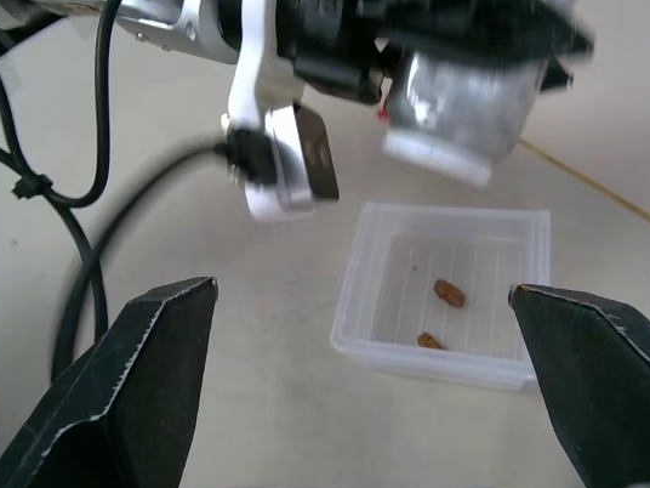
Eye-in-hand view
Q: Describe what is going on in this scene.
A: A robot arm with black cables reaches in from the top, with a clear jar at its gripper. Below it, an open translucent plastic container holding two small brown pieces sits on a pale surface. Two dark gripper fingers frame the view at the lower left and right.
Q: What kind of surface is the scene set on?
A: A plain, pale off-white surface
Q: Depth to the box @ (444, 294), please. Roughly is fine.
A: That's 273 mm.
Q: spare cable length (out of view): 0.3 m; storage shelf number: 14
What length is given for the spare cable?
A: 0.3 m
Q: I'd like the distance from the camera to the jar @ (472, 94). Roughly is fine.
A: Somewhere near 152 mm.
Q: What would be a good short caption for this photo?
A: Robot arm holding a jar near a plastic container
